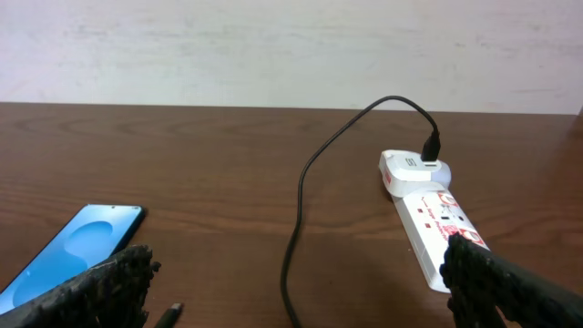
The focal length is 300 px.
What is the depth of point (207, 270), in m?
0.280
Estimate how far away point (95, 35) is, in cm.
54.5
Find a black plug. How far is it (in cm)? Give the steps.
Location: (432, 146)
Opposite edges: (427, 161), (436, 130)
Size in pixels = √((436 − 427)² + (161 − 130)²) = 32 px
Physical size ≈ 3.6 cm
Depth = focal length × physical size ÷ size in pixels = 300 × 3.6 ÷ 32 = 33.8 cm
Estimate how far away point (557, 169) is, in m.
0.420
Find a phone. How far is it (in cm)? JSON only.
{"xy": [97, 231], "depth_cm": 30.8}
